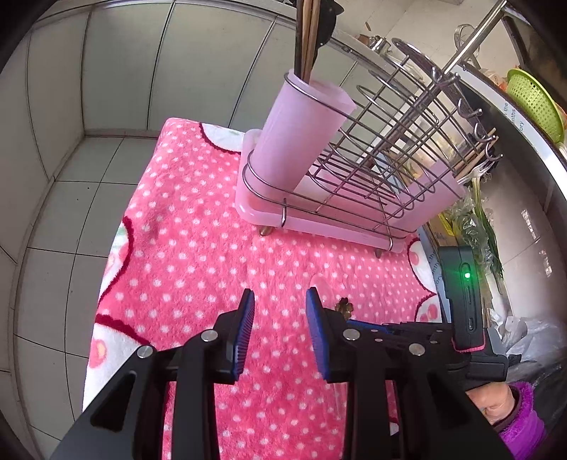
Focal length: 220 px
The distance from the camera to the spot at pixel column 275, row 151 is 7 inches.
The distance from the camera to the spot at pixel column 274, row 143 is 7 inches.
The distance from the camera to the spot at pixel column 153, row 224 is 8 inches.
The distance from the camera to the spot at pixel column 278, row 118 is 6 inches.
